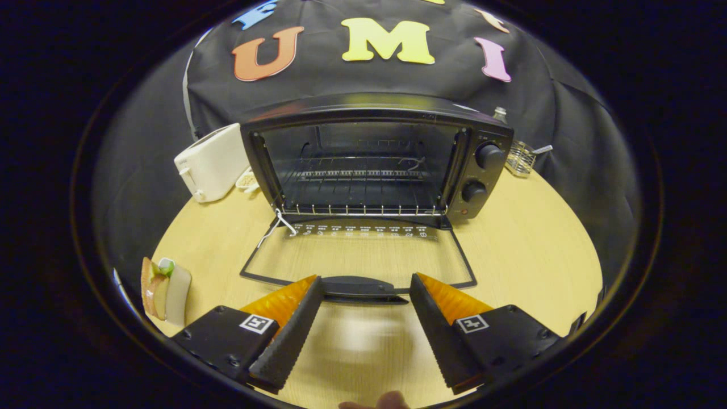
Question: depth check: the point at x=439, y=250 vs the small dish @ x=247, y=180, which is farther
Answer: The small dish @ x=247, y=180.

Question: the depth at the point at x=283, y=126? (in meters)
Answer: 0.156 metres.

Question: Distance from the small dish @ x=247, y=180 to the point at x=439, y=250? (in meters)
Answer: 0.450 metres.

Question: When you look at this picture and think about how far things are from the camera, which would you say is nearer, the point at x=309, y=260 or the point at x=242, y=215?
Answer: The point at x=309, y=260.

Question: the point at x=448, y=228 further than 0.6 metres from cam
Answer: No.

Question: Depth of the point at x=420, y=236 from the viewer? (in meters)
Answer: 0.275 metres.

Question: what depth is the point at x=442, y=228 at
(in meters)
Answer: 0.259 metres.

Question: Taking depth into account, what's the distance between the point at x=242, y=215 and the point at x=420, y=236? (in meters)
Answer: 0.361 metres.

